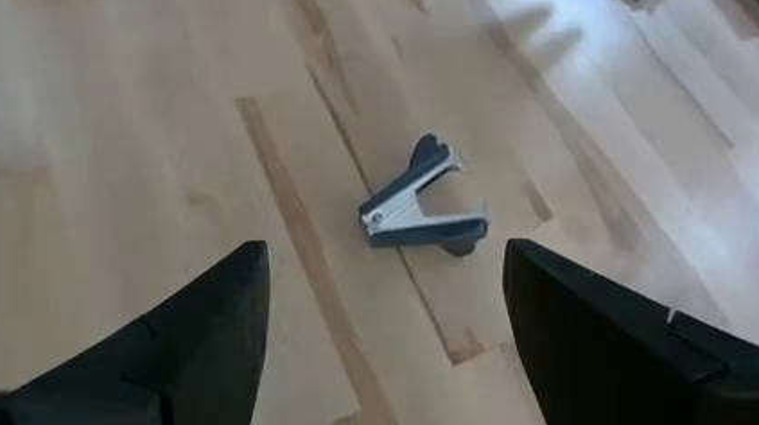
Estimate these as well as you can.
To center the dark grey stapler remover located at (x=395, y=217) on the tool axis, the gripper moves 0.5 inches to the right and 2.1 inches down.
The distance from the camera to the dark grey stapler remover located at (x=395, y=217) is 10.3 inches.
